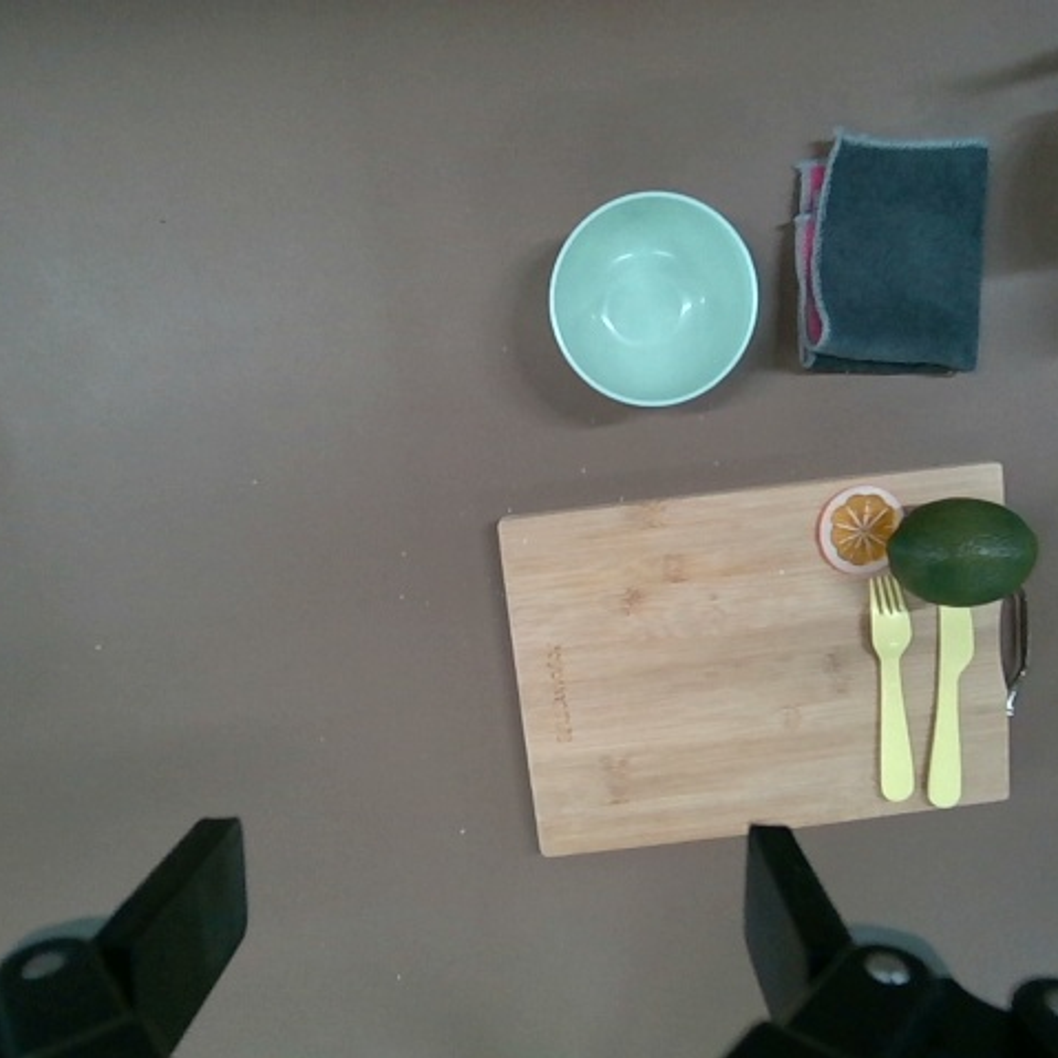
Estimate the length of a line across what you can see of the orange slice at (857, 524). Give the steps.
Actual size ≈ 5.7 cm
Opposite edges: (843, 571), (870, 487)
Size in pixels = √((870 - 843)² + (571 - 487)²) = 88 px
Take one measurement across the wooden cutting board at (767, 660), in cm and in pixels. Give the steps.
Actual size ≈ 23.2 cm
Opposite edges: (748, 491), (787, 822)
Size in pixels = √((787 - 748)² + (822 - 491)²) = 333 px
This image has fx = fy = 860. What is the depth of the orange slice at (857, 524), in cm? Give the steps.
Depth = focal length × actual size / size in pixels = 860 × 5.7 / 88 = 55.7 cm
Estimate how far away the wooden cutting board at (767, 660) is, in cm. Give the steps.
Depth = focal length × actual size / size in pixels = 860 × 23.2 / 333 = 59.9 cm
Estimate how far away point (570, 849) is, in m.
0.589
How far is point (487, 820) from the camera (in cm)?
59.7
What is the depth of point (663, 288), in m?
0.525
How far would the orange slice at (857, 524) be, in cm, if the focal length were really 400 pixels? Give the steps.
Depth = focal length × actual size / size in pixels = 400 × 5.7 / 88 = 25.9 cm
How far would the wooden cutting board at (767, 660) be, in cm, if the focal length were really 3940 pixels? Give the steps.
Depth = focal length × actual size / size in pixels = 3940 × 23.2 / 333 = 274.5 cm
